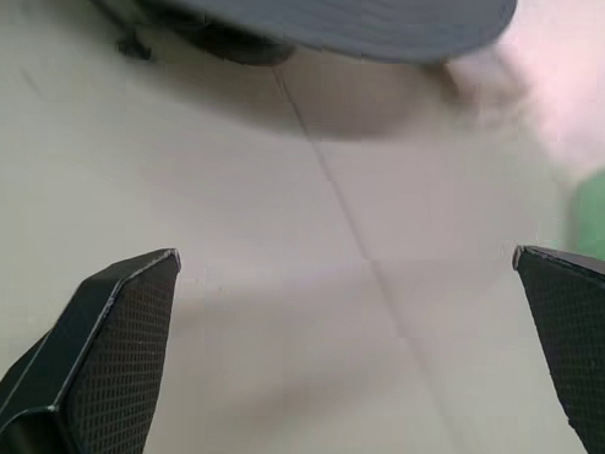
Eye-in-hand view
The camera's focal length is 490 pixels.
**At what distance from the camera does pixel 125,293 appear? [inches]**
2.8 in

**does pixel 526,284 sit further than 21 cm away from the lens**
No

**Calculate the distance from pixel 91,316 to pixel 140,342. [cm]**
1.4 cm

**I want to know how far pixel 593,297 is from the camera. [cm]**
7.8 cm

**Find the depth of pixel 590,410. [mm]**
77 mm

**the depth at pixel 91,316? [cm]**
6.6 cm

